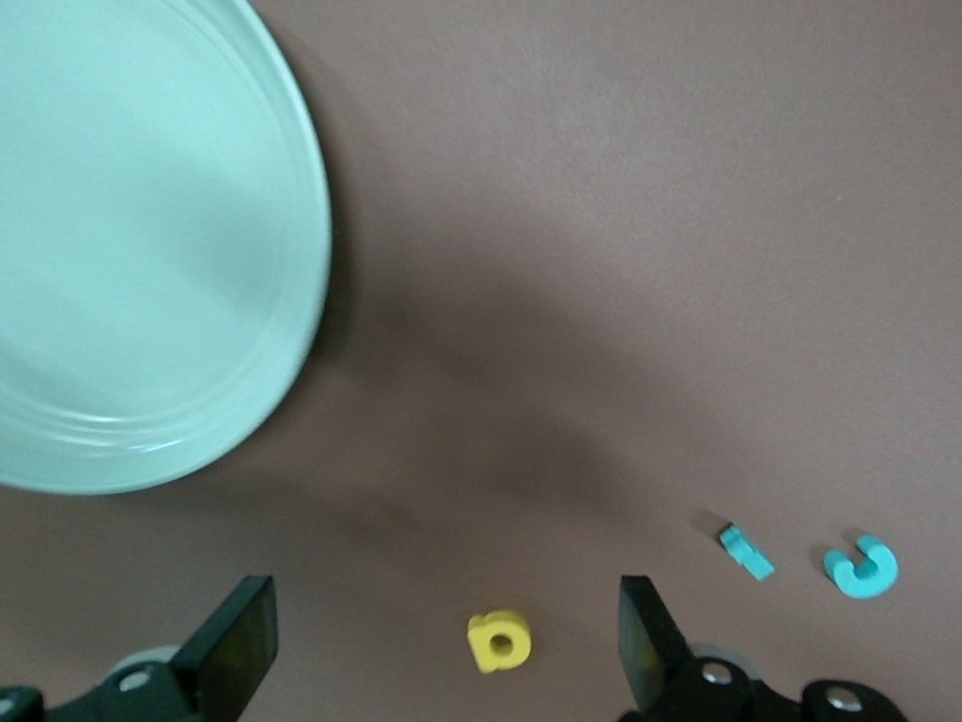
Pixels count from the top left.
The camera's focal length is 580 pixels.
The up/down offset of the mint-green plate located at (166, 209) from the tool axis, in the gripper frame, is 4.5 inches up.
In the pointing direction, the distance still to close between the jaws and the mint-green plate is 1.9 inches.
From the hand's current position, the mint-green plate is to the left.
